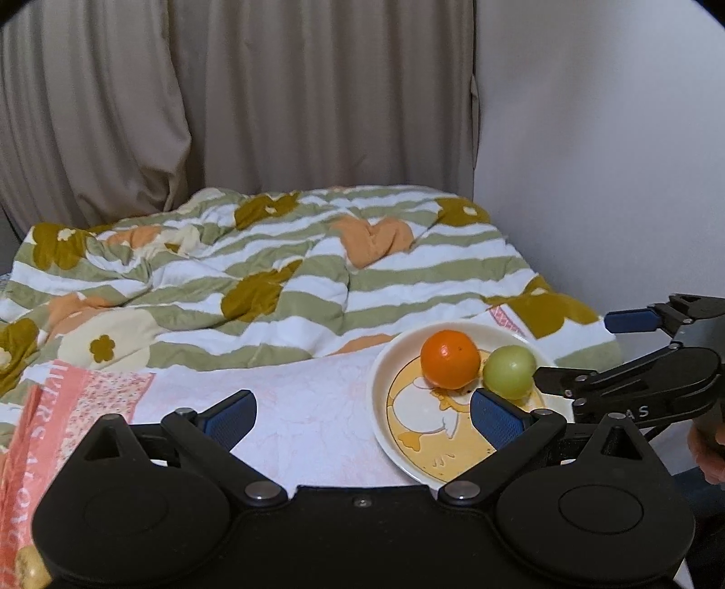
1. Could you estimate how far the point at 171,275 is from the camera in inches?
Around 30.2 in.
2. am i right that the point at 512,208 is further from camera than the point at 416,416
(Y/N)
Y
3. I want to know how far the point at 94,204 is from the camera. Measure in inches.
37.8 in from the camera.
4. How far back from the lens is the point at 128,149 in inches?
Around 35.8 in.
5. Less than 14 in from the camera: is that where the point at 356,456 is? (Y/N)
Y
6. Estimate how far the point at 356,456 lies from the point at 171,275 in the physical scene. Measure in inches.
approx 28.6 in
